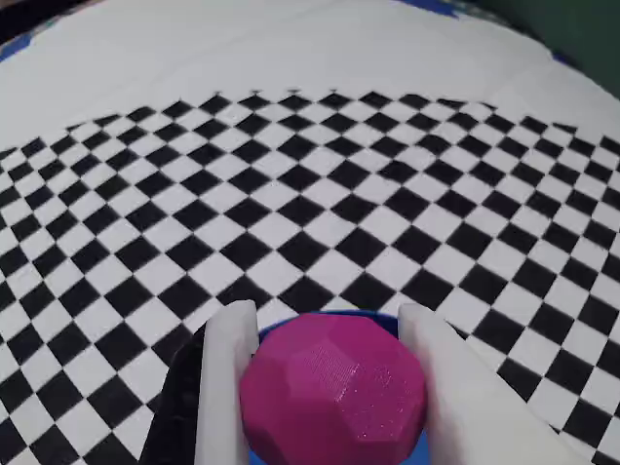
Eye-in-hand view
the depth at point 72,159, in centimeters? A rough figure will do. 33 cm.
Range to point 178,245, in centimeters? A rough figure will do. 27 cm.
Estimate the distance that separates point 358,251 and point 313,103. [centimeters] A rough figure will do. 14 cm.
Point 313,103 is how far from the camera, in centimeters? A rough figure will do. 36 cm.
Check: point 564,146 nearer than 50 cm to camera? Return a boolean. True
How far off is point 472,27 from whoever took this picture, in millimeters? 484 mm.
